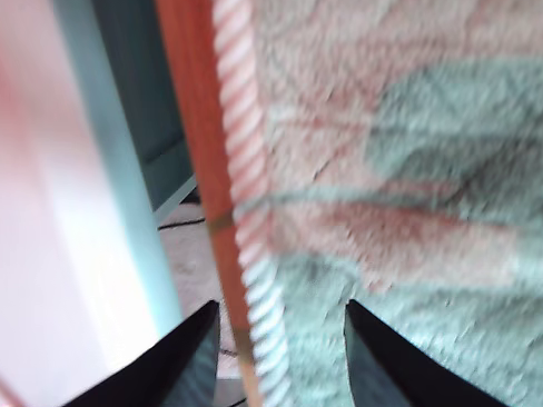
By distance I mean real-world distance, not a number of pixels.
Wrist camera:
* **point <90, 317> distance from point <323, 120>:** 0.113 m.
* **point <229, 357> or point <210, 48> nearer camera:** Point <210, 48>.
* **estimated depth of point <114, 232>:** 0.172 m.
* **spatial distance point <210, 48> to point <229, 357>:** 0.099 m.
* **point <90, 317> z-depth:** 0.182 m.
* **real distance point <114, 232> to point <365, 387>:** 0.102 m.
* **sensor-to-point <323, 120> distance:** 0.132 m.
